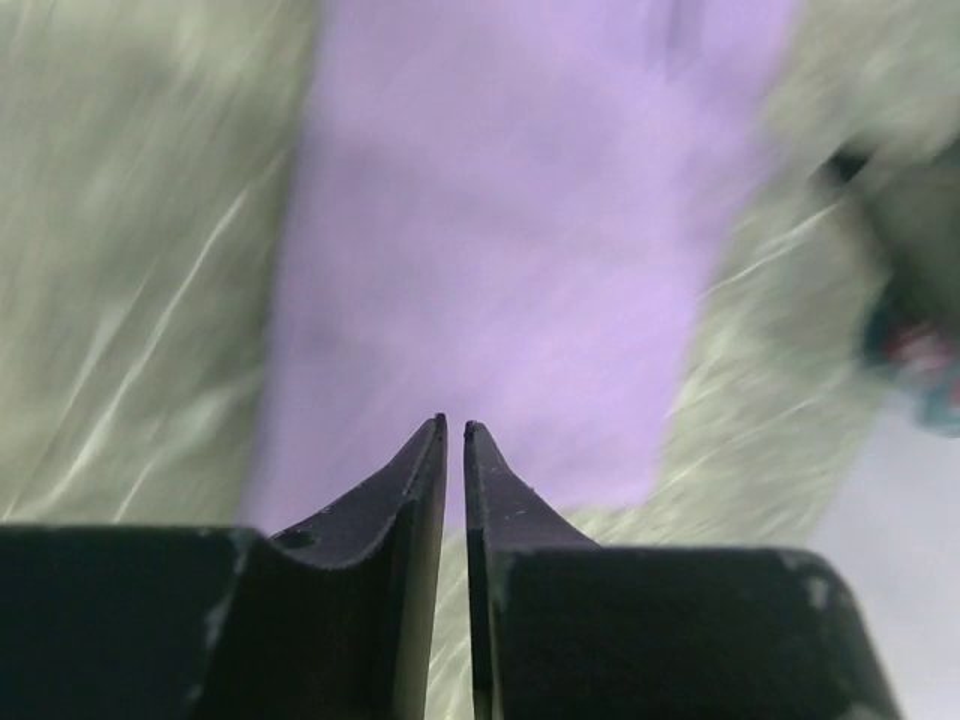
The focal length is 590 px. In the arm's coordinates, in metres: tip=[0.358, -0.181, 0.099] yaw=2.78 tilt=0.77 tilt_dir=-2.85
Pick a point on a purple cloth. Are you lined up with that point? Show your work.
Purple cloth: at (528, 173)
Spot straight below the gripper: (315, 328)
Gap right in the picture: about 0.094 m
Gap up in the picture: about 0.048 m
Picture right, in the arm's axes = (cos(yaw), sin(yaw)) = (cos(2.78), sin(2.78)) = (-0.935, 0.354)
Picture up, in the arm's axes = (-sin(yaw), cos(yaw)) = (-0.354, -0.935)
Move = gap right * picture right + gap up * picture up = 0.094 * (-0.935, 0.354) + 0.048 * (-0.354, -0.935) = (-0.105, -0.012) m
Goal = tip + move = (0.358, -0.181) + (-0.105, -0.012) = (0.253, -0.193) m
Length of the move = sqrt((-0.105)^2 + (-0.012)^2) = 0.106 m
Lined up (within 0.02 m)? 0.106 >= 0.02, so no
